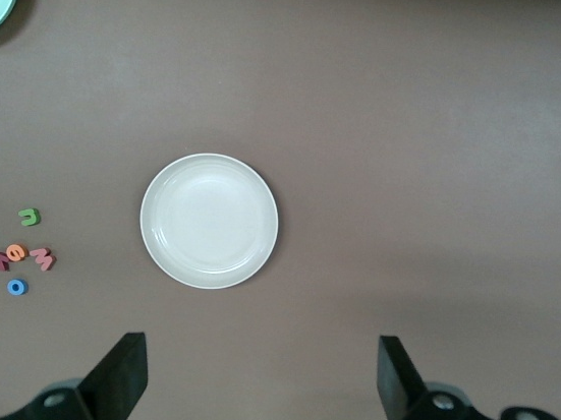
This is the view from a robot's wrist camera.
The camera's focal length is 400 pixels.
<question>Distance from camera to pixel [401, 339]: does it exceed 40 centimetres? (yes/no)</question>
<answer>yes</answer>
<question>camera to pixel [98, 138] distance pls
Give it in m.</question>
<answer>0.582 metres, roughly.</answer>
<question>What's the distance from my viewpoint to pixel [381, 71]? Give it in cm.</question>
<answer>It's 55.6 centimetres away.</answer>
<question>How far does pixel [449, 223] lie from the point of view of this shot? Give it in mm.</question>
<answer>Around 585 millimetres.</answer>
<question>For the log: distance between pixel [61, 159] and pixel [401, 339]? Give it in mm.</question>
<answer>Roughly 585 millimetres.</answer>
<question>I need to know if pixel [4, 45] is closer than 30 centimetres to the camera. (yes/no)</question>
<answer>no</answer>
